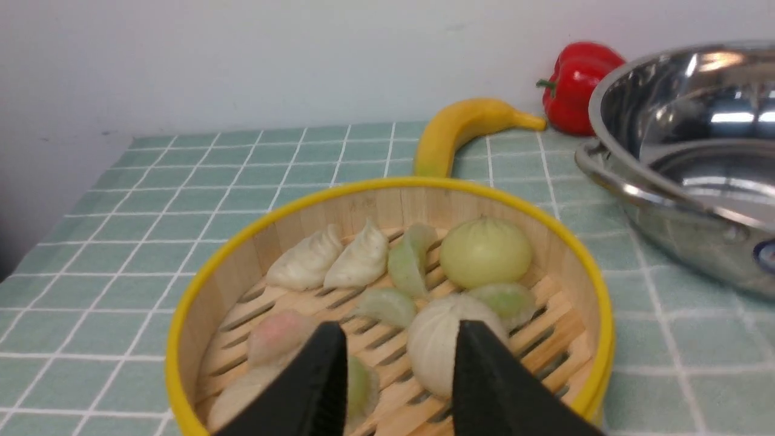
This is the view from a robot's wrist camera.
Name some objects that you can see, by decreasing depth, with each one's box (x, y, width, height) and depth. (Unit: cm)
- yellow banana: [414, 97, 133, 80], 48.6 cm
- red bell pepper: [536, 41, 89, 95], 47.3 cm
- metal bowl: [576, 41, 199, 258], 43.8 cm
- white dumpling: [323, 218, 66, 70], 34.8 cm
- white dumpling: [266, 224, 78, 67], 34.7 cm
- green dumpling: [388, 223, 49, 75], 33.5 cm
- green dumpling: [351, 288, 66, 40], 31.6 cm
- green dumpling: [467, 283, 70, 48], 30.0 cm
- yellow-rimmed steamer basket: [165, 177, 449, 259], 29.3 cm
- white dumpling: [206, 366, 78, 67], 26.0 cm

